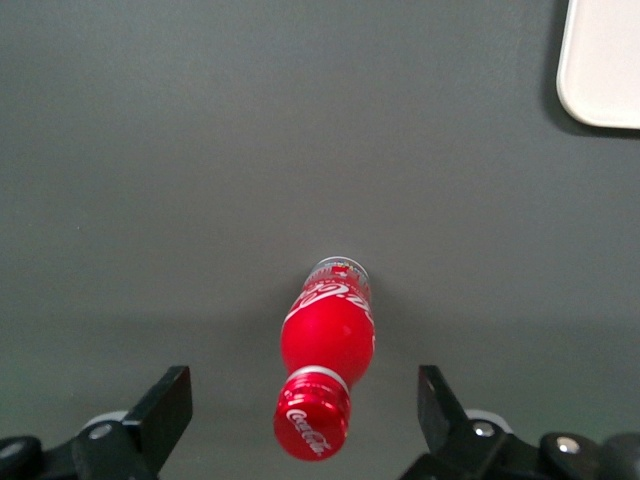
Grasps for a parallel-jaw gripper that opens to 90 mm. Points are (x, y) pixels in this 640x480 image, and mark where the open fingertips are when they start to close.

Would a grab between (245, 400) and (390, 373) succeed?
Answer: Yes

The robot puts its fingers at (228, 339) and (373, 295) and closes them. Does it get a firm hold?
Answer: No

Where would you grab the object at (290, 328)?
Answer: [[263, 358], [375, 369]]

